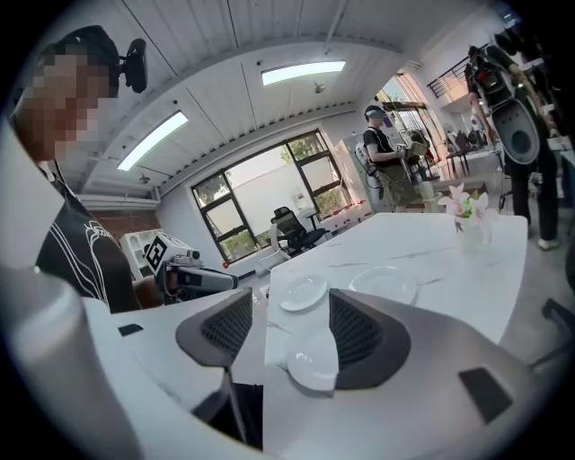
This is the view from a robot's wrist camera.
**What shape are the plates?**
The plates are round.

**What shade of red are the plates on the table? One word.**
White

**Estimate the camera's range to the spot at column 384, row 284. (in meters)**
0.27 meters

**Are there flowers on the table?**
Yes, in a vase.

